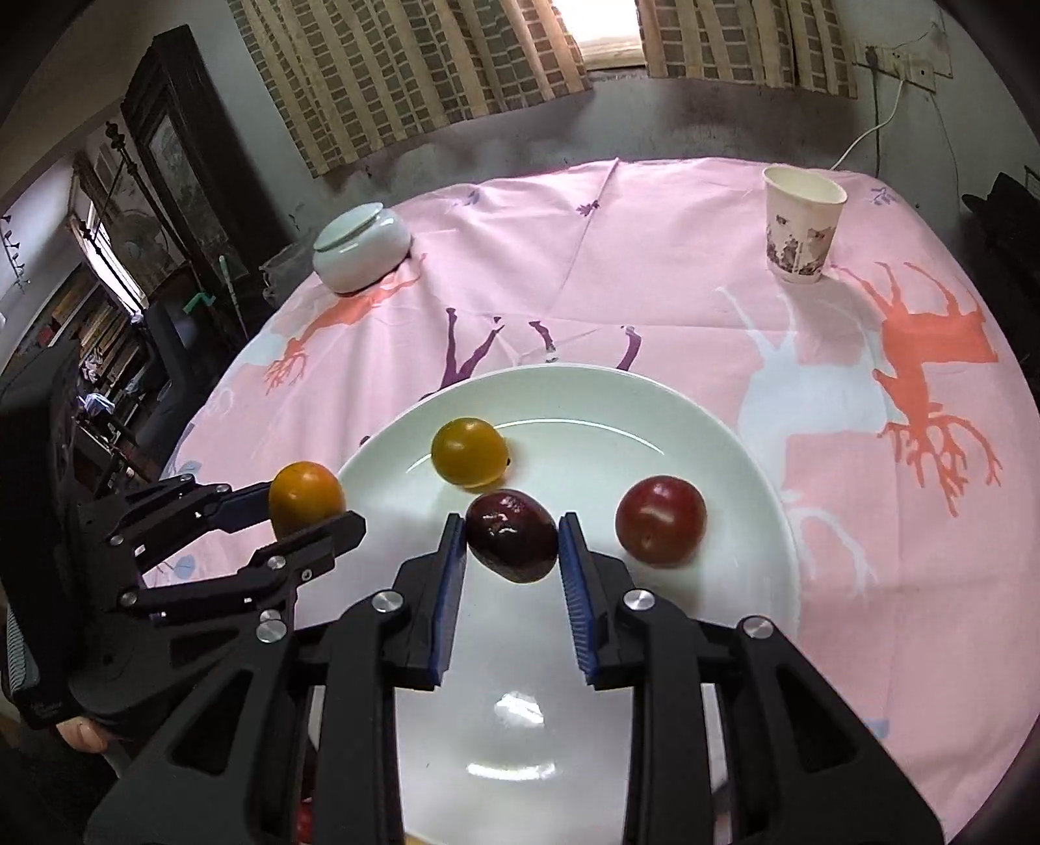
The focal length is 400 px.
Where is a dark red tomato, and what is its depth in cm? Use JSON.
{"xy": [662, 517], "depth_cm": 15.2}
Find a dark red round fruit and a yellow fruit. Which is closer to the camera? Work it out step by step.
Dark red round fruit: pixel (511, 532), depth ≈ 11.5 cm
Yellow fruit: pixel (467, 453), depth ≈ 20.6 cm
Depths: 11.5 < 20.6
Closer to the camera: dark red round fruit
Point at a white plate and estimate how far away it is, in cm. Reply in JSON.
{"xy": [514, 752], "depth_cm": 13.6}
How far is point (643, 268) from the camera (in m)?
0.318
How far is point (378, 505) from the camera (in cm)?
23.3
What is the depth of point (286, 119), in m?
0.840
